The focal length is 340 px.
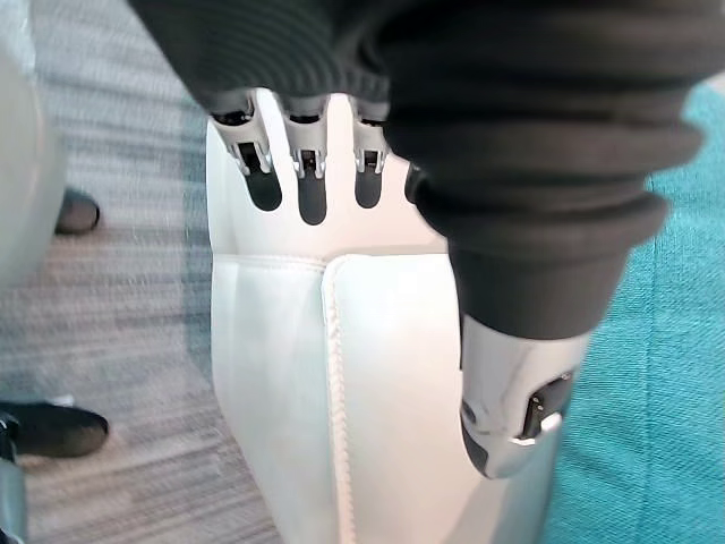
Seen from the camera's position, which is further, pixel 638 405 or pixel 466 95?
pixel 638 405

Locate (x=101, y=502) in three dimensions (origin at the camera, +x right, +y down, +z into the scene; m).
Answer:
(-0.388, 0.319, 0.489)

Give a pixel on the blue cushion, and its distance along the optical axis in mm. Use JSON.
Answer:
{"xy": [658, 374], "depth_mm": 210}

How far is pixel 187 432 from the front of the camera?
1.798ft

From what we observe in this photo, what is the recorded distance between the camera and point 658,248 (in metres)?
0.246

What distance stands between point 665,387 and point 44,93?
749 millimetres

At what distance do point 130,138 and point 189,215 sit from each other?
0.439ft

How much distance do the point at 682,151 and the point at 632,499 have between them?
21.9 centimetres

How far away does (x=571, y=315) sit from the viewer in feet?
0.208

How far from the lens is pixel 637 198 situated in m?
0.056

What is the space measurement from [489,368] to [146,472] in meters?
0.636

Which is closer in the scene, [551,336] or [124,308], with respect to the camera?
[551,336]

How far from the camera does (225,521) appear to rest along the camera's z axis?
574mm

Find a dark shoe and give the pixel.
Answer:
(51, 430)

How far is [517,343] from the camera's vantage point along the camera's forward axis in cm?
6.8

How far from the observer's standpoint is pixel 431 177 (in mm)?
62

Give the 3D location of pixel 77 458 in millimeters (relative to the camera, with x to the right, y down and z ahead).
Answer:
(-409, 248, 475)

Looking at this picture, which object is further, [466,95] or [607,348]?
[607,348]

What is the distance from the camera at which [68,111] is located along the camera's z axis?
19.03 inches
